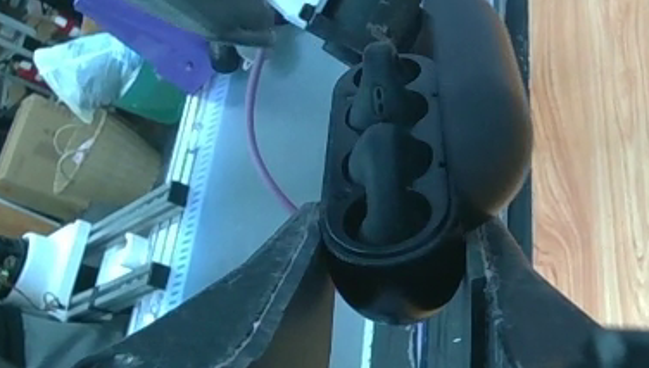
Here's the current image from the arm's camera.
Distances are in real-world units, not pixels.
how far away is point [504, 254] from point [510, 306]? 0.021 metres
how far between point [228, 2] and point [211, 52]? 0.881 metres
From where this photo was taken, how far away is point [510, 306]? 0.090 metres
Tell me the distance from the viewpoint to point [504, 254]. 0.110 metres
